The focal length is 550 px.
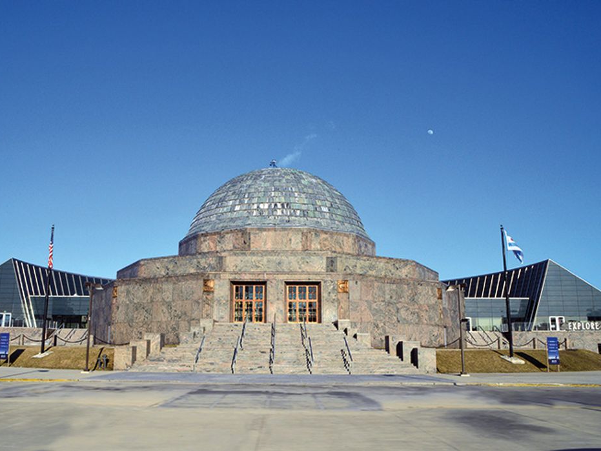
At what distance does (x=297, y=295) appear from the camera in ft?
74.8

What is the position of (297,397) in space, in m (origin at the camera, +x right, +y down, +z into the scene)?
(-0.05, 3.17, 10.12)

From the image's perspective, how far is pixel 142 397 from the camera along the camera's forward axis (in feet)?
33.0

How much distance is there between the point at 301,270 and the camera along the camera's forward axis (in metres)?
23.4

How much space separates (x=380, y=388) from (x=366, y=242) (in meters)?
17.3

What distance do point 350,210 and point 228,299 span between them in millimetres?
11613

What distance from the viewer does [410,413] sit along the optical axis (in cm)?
829

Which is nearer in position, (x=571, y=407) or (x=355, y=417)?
(x=355, y=417)

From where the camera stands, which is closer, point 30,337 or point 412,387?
point 412,387

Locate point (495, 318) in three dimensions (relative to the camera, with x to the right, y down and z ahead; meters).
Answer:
(14.47, 6.95, 41.49)

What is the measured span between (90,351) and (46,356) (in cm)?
162

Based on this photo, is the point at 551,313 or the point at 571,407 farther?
the point at 551,313

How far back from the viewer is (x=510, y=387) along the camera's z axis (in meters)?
13.3

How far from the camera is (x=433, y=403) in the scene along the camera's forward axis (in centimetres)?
957

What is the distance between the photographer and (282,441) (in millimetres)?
5864

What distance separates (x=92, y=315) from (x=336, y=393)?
19277mm

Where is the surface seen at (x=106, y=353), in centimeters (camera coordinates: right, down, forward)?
(-695, 460, 1943)

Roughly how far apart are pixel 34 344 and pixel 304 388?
22369 millimetres

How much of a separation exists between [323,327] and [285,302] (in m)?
2.37

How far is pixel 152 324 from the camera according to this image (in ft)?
75.6

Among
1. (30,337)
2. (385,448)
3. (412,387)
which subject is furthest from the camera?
(30,337)

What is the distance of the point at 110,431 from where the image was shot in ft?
21.2

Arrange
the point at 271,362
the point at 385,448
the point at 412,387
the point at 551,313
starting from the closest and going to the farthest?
1. the point at 385,448
2. the point at 412,387
3. the point at 271,362
4. the point at 551,313
